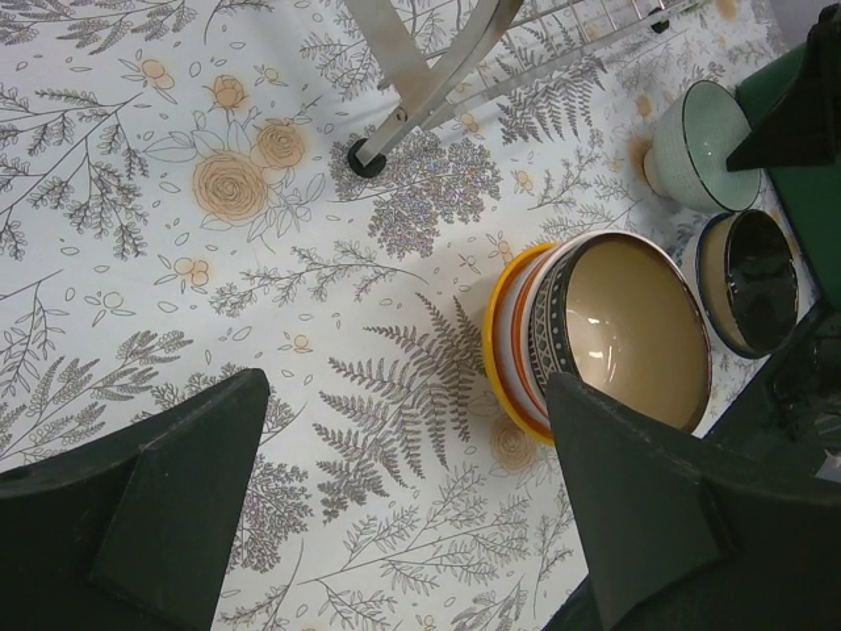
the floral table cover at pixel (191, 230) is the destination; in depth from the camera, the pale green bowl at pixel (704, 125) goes closer
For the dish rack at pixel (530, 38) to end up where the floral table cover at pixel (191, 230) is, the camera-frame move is 211 millimeters left, 180 millimeters down and 145 millimeters back.
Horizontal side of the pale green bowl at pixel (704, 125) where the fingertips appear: left
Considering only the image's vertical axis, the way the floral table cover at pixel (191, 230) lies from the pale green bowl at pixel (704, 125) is down.
